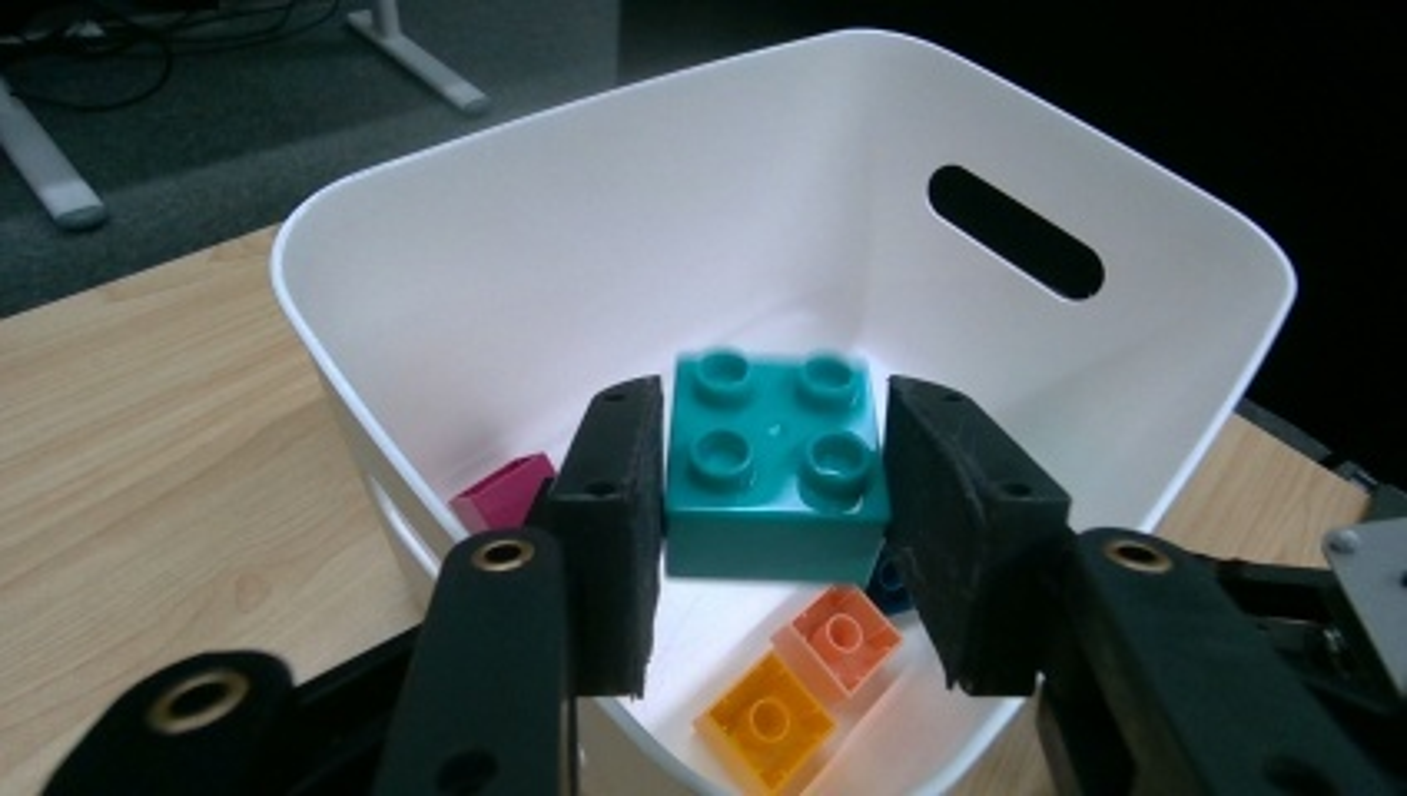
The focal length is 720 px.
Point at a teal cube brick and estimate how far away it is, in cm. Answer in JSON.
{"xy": [774, 479], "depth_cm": 9.0}
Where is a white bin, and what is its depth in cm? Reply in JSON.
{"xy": [691, 213], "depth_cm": 28.3}
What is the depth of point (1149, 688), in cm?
5.2
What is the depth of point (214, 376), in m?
0.303
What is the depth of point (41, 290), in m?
1.102
